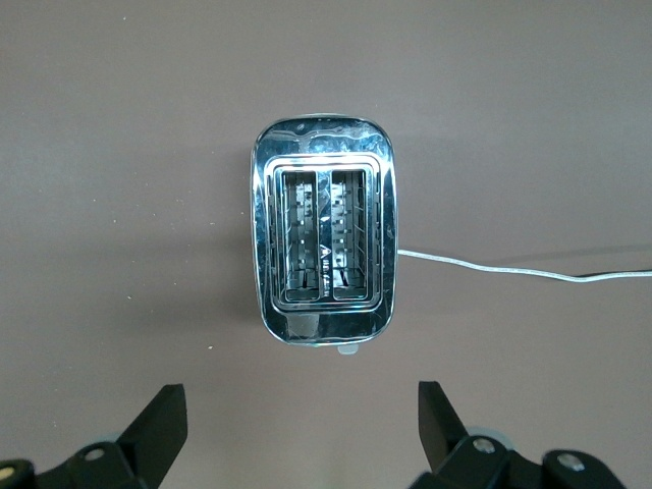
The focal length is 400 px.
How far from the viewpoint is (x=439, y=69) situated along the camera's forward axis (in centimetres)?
56.5

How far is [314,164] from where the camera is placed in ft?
1.318

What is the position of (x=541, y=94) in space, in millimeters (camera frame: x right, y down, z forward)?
(313, -223, 574)

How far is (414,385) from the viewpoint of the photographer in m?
0.637

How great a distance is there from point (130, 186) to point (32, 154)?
0.145m

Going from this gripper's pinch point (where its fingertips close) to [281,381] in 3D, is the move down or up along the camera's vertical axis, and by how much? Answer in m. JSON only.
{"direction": "down", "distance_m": 0.157}

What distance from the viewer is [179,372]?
0.620 meters

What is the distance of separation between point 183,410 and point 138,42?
0.551 meters

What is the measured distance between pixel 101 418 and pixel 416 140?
657 mm

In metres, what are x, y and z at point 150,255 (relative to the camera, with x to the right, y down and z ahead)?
(-0.267, 0.014, 0.590)

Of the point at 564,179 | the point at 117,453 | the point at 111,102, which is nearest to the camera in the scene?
the point at 117,453

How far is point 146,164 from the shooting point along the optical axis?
571 mm

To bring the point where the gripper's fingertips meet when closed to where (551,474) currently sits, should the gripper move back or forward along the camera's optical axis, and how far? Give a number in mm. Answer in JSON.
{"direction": "back", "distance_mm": 70}

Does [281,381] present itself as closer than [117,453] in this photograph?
No

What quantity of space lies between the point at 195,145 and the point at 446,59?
0.383 meters

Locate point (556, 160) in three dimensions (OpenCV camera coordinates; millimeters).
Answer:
(344, -129, 589)

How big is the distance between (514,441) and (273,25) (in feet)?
2.484

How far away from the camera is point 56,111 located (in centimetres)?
55.6

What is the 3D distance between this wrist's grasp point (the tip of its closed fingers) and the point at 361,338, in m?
0.279

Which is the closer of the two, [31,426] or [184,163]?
[184,163]

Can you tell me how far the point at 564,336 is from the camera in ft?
2.073

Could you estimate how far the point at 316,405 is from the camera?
25.10 inches

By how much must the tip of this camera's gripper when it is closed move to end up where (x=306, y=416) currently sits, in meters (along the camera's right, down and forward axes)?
(-0.025, 0.217, 0.476)

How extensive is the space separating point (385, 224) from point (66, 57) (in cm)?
50.7

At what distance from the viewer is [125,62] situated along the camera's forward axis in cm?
55.0

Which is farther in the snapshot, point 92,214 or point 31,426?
point 31,426

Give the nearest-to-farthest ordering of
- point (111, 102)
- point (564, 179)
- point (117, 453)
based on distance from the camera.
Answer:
point (117, 453)
point (111, 102)
point (564, 179)
